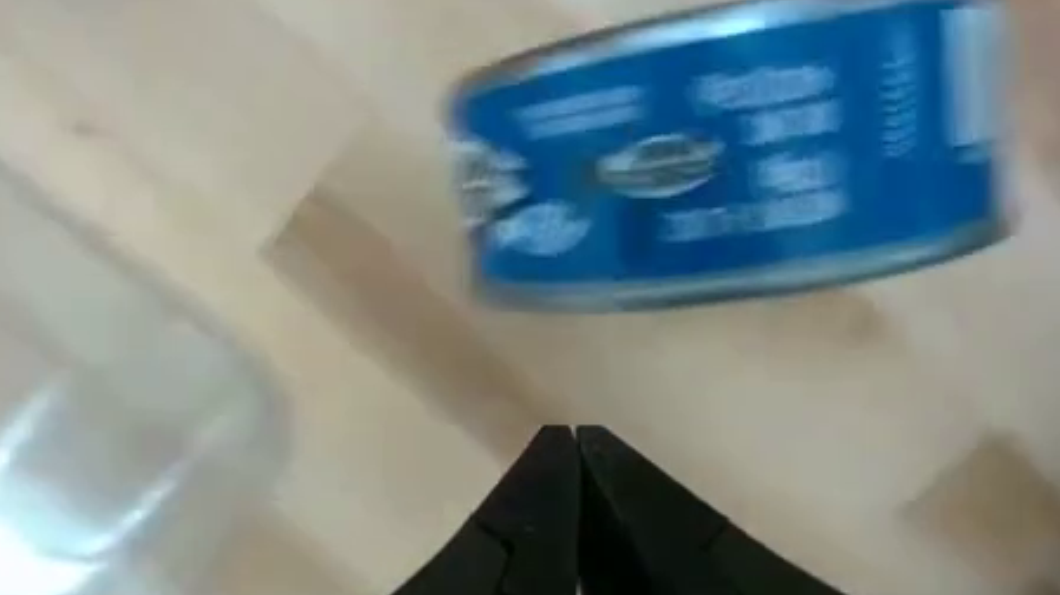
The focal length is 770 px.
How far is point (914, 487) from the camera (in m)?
0.19
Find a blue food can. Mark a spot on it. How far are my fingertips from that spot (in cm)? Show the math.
Where the fingertips would meet: pixel (575, 455), depth ≈ 10.9 cm
Blue food can: pixel (728, 152), depth ≈ 8.9 cm
Forward = object depth - fingertip depth = 8.9 - 10.9 = -2.0 cm
Right of the fingertips ≈ 1.6 cm
Down from the fingertips ≈ -3.8 cm
Straight-line distance = √(forward² + right² + down²) = √((-2.0)² + 1.6² + (-3.8)²) = 4.6 cm
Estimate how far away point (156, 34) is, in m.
0.17
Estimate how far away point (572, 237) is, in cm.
9.8
